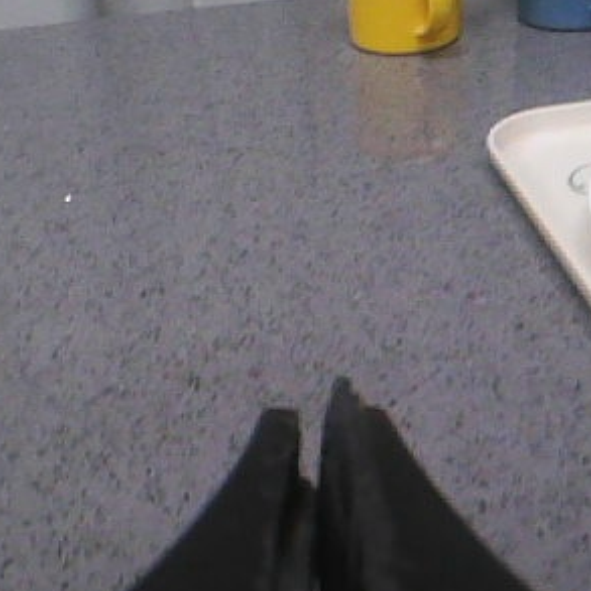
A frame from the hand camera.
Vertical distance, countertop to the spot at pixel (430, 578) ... 13.4 centimeters
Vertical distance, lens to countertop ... 19.7 centimeters
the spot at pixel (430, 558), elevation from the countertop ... 13.3 centimeters
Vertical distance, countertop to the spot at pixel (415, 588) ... 13.5 centimeters
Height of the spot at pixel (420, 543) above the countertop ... 13.2 centimeters
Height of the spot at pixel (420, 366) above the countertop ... 0.0 centimeters
